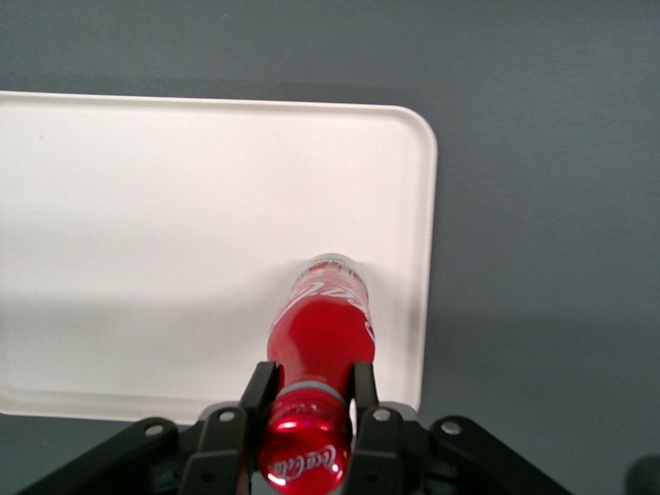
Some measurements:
The surface at column 140, row 80 and the surface at column 33, row 215: distance? About 5.6 inches apart.
Now find how far the surface at column 97, row 304 is from the surface at column 46, row 125. It comes to 5.9 inches.
Depth of the surface at column 33, row 215 from the viewer? The depth is 12.8 inches.
What's the camera depth reading for the surface at column 140, row 80? The depth is 12.4 inches.
What's the distance from my viewpoint to the surface at column 444, row 97? It's roughly 12.4 inches from the lens.
Say the depth of the surface at column 441, row 324. I'd estimate 13.1 inches.
In this picture, how far from the camera is the surface at column 97, row 304? I'd say 13.1 inches.
